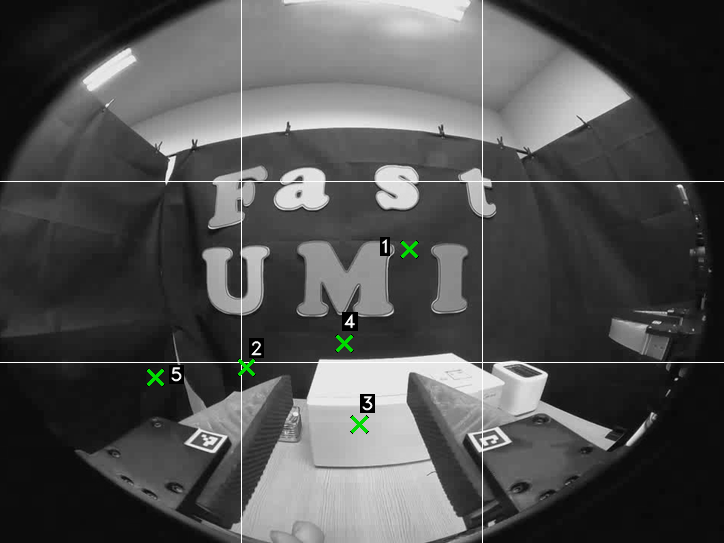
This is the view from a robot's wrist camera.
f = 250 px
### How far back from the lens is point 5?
630 millimetres

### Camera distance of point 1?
910 millimetres

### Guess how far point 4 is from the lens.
866 millimetres

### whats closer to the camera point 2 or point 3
point 3

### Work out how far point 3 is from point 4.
503 millimetres

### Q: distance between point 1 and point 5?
1223 millimetres

